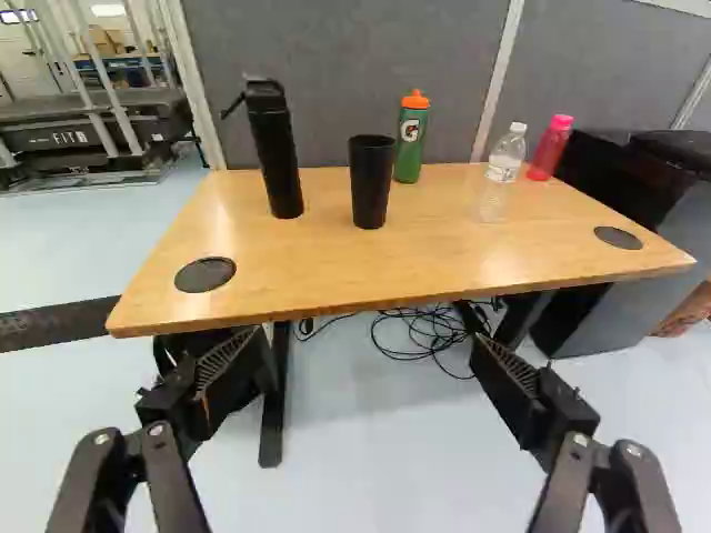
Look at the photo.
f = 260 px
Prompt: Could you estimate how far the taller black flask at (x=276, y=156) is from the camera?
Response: 503 mm

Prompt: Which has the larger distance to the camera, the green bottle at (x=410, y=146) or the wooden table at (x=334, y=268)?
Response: the green bottle

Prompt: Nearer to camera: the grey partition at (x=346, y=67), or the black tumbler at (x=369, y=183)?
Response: the black tumbler

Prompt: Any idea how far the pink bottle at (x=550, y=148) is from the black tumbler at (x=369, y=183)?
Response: 609 mm

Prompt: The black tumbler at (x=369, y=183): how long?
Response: 182 mm

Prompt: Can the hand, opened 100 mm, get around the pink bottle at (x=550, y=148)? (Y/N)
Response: Y

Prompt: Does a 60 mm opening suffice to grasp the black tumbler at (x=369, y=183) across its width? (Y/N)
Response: N

